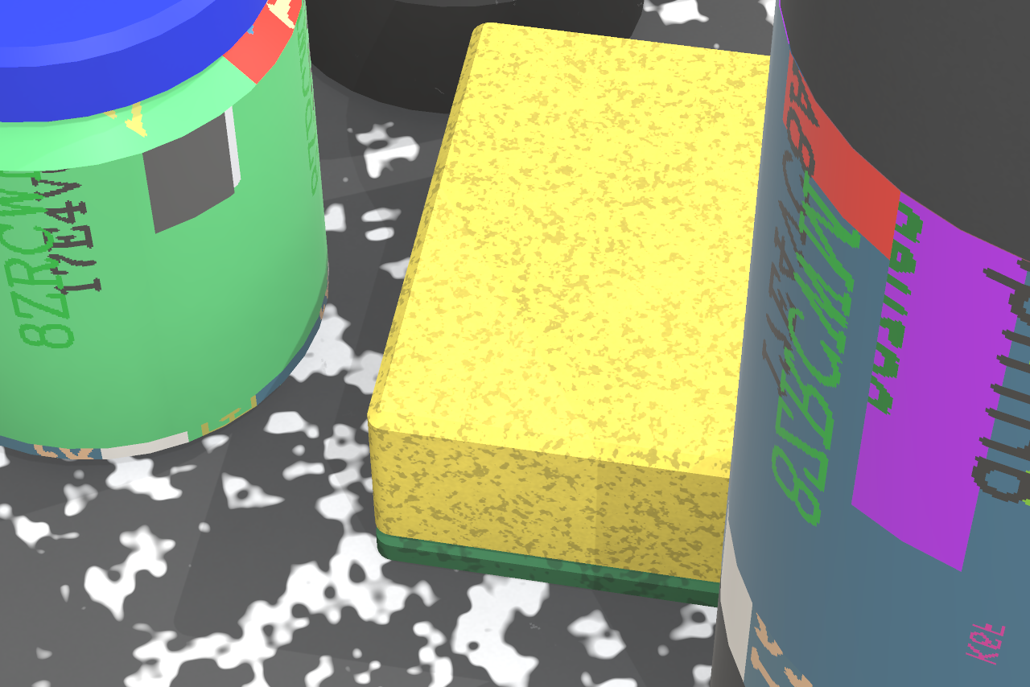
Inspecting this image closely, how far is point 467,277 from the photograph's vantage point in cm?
41.9

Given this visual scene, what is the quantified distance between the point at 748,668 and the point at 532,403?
62 millimetres

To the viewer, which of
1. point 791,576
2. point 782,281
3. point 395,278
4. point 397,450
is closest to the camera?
point 782,281

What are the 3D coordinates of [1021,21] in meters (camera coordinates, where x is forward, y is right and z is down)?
(0.243, 0.047, -0.030)

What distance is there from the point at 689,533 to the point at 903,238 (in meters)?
0.141

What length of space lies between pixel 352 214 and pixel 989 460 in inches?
8.31

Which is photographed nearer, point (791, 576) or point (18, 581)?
point (791, 576)

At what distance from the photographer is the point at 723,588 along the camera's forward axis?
0.372m

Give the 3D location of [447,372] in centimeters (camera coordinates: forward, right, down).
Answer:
(40.7, -1.0, 0.4)

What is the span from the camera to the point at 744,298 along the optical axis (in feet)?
1.365

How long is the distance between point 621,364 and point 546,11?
9.4 cm

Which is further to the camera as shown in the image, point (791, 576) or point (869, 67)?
point (791, 576)

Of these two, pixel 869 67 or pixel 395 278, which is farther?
pixel 395 278

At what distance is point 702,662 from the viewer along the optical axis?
416 millimetres

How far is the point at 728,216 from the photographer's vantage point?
1.402 feet

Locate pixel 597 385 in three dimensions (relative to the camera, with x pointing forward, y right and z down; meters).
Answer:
(0.405, 0.013, 0.007)

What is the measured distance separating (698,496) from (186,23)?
0.105 meters

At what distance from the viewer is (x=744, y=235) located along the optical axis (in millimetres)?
425

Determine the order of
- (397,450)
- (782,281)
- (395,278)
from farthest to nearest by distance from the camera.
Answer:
(395,278), (397,450), (782,281)

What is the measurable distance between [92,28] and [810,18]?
13.5 cm

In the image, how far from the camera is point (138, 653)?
16.45 inches

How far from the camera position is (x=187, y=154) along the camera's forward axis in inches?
15.37

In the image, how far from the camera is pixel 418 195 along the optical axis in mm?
482
